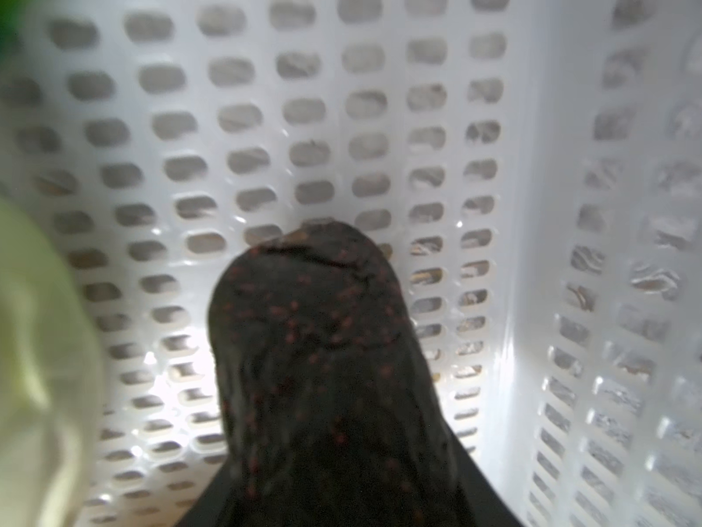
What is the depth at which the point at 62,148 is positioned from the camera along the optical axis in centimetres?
6.9

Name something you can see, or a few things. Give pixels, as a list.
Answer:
- dark avocado-like food (307,342)

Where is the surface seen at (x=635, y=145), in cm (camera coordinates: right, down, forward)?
(6.0, -2.3, 6.2)

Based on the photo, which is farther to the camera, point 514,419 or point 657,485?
point 514,419

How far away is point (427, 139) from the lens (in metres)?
0.078

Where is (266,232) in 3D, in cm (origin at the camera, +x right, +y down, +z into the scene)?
(-2.4, -0.8, 8.2)

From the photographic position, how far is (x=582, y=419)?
88mm

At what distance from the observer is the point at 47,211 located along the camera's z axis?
2.88 inches

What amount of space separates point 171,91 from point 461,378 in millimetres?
120

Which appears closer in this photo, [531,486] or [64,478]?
[64,478]

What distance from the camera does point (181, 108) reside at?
6.9 centimetres

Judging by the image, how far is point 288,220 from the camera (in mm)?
82

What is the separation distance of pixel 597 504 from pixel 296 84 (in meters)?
0.139

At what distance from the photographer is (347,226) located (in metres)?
0.082

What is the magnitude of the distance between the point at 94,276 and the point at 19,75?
4.6 centimetres

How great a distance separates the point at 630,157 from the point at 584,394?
2.41 inches

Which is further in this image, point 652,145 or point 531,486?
point 531,486

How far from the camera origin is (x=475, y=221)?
0.087 m
